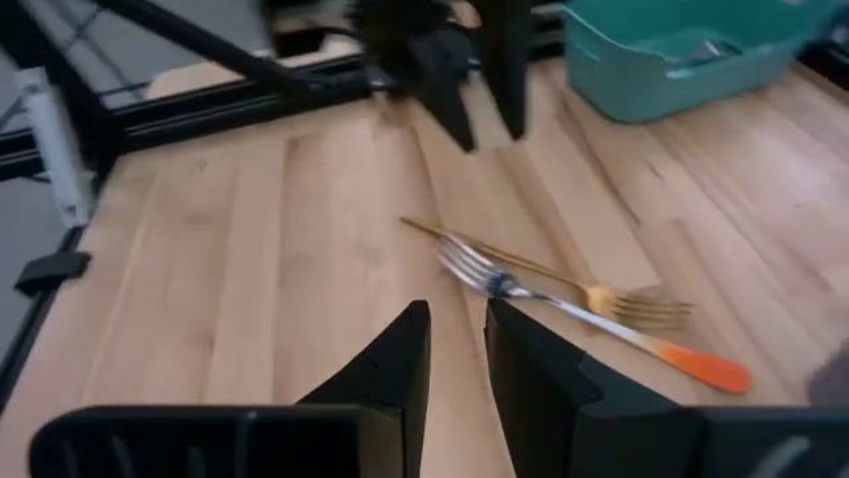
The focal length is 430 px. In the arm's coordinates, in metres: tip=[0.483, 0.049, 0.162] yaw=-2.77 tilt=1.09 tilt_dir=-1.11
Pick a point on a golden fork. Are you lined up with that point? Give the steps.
Golden fork: pixel (644, 312)
Where the gripper would land if lowered straight down: below the image
Offset right in the image ≈ 0.110 m
Offset up in the image ≈ 0.092 m
Image right, in the arm's axes = (cos(yaw), sin(yaw)) = (cos(-2.77), sin(-2.77)) = (-0.932, -0.363)
Image up, in the arm's axes = (-sin(yaw), cos(yaw)) = (0.363, -0.932)
Move = offset right × image right + offset up × image up = 0.110 × (-0.932, -0.363) + 0.092 × (0.363, -0.932) = (-0.069, -0.126) m
Goal = tip + move = (0.483, 0.049) + (-0.069, -0.126) = (0.414, -0.077) m
Distance to move = √((-0.069)² + (-0.126)²) = 0.144 m
Lined up (within 0.02 m)? 0.144 ≥ 0.02, so no
